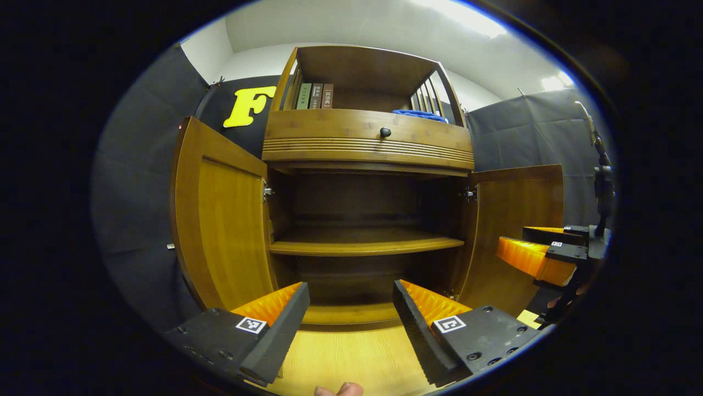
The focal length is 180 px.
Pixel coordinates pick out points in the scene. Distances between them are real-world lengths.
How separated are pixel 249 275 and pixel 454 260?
56.1 cm

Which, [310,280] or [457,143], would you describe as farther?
[310,280]

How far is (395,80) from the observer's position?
2.176 ft

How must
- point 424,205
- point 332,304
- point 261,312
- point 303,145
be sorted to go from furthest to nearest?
point 424,205 > point 332,304 > point 303,145 > point 261,312

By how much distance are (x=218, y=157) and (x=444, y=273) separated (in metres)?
0.701

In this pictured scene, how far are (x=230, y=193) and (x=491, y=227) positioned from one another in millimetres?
535

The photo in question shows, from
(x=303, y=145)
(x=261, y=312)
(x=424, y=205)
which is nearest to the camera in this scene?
(x=261, y=312)

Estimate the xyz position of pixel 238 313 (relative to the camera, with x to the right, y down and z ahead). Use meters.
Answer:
(-0.071, 0.081, 0.071)

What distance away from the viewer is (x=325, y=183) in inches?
29.08

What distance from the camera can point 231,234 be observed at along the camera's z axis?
200mm

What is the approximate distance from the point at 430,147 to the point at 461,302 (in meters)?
0.539

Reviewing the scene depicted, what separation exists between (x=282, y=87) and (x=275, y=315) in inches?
23.91

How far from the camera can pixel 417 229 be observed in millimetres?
647

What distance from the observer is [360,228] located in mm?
684

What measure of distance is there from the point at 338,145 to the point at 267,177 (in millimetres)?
189

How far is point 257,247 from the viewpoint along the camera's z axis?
0.308 metres

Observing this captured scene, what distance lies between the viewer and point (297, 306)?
0.106 metres

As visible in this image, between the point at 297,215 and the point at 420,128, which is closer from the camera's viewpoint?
the point at 420,128

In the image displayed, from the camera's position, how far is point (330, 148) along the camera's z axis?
38.6 cm

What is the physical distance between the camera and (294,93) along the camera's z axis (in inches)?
21.63

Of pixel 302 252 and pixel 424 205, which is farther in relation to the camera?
pixel 424 205

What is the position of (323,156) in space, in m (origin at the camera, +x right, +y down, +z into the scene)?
(-0.059, -0.114, 0.383)

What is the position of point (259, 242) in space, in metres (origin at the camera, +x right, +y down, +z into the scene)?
(-0.190, 0.099, 0.327)
